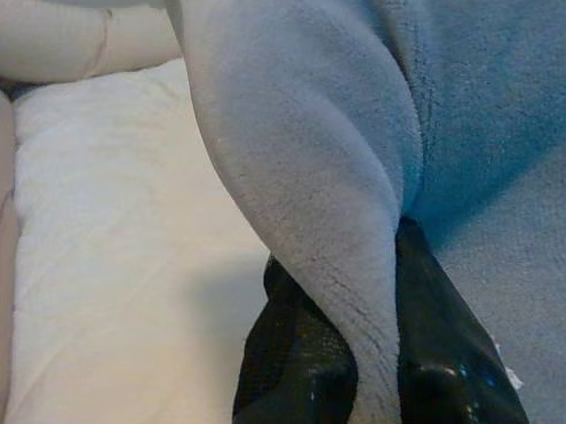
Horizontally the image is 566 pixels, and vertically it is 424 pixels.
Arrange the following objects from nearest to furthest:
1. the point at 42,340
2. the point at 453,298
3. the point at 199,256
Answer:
the point at 453,298
the point at 42,340
the point at 199,256

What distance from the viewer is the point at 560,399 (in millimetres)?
74

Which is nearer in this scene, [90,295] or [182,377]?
[182,377]

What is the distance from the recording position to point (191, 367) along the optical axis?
1.107 feet

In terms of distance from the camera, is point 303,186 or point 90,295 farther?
point 90,295

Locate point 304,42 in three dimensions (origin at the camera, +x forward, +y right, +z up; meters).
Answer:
(0.076, 0.004, 0.028)

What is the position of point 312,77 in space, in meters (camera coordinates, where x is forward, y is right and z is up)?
(0.074, 0.005, 0.021)

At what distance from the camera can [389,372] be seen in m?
0.06

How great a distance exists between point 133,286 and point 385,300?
39.0 cm

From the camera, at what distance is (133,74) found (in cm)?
95.6

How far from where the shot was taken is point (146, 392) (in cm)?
32.3

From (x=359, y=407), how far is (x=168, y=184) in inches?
21.12

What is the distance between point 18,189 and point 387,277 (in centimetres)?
65.0

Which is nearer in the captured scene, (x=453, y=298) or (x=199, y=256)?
(x=453, y=298)

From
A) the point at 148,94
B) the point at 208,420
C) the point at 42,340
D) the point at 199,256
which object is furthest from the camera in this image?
the point at 148,94

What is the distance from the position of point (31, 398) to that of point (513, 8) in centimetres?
36.5

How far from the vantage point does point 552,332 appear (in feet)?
0.27

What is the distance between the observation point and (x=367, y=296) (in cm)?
6.1

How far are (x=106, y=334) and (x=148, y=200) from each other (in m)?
0.20

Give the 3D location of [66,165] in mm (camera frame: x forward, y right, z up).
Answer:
(657, -292, 63)

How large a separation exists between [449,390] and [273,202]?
0.109 feet

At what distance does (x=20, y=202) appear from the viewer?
0.58 meters

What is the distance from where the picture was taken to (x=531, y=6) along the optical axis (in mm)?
84
